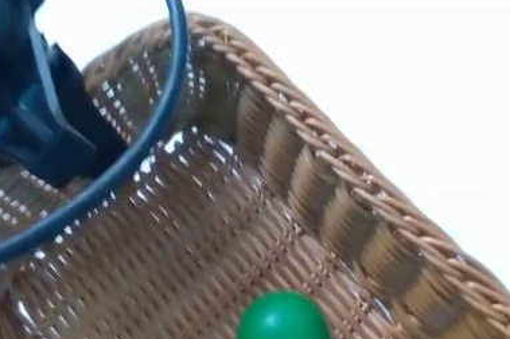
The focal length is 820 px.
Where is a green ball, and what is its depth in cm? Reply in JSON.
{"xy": [283, 331], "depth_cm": 39.0}
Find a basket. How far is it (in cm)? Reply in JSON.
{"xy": [256, 201], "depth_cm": 44.8}
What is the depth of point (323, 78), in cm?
52.0
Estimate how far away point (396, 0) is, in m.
0.542
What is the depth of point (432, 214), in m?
0.492
